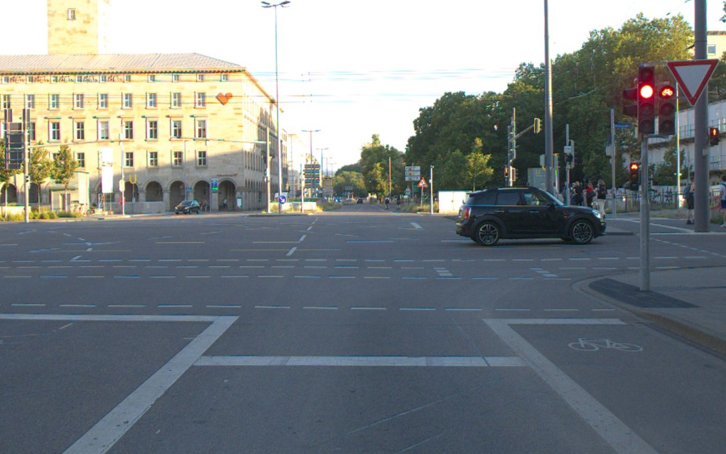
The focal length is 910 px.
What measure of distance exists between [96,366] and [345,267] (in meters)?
11.5

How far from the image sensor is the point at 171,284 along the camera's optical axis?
16.4 m

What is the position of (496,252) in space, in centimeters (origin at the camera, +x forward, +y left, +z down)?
(2364, -346, 62)

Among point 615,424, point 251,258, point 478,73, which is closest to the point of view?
point 615,424

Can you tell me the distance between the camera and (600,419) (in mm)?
6608

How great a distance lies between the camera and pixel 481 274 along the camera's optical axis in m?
18.1

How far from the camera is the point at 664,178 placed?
75768 millimetres

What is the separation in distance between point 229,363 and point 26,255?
17.2 meters

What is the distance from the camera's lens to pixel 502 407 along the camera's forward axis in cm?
694

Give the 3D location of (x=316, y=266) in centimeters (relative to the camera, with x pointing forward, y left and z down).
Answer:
(2001, 101, 81)

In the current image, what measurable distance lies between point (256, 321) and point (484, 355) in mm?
3607

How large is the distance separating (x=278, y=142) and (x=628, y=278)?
4888 cm

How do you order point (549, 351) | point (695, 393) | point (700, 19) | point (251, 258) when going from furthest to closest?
point (700, 19) > point (251, 258) > point (549, 351) > point (695, 393)

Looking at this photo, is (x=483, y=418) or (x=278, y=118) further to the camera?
(x=278, y=118)

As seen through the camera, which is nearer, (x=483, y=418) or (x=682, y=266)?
(x=483, y=418)

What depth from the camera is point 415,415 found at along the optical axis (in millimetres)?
6759

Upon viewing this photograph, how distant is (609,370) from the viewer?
27.7ft

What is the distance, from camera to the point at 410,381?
313 inches

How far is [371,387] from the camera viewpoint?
778 centimetres

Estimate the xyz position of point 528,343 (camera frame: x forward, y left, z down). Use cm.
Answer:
(1003, -181, 122)

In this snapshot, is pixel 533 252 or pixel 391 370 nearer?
pixel 391 370

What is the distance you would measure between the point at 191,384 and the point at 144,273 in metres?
11.0

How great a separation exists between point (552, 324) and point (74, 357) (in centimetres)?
578
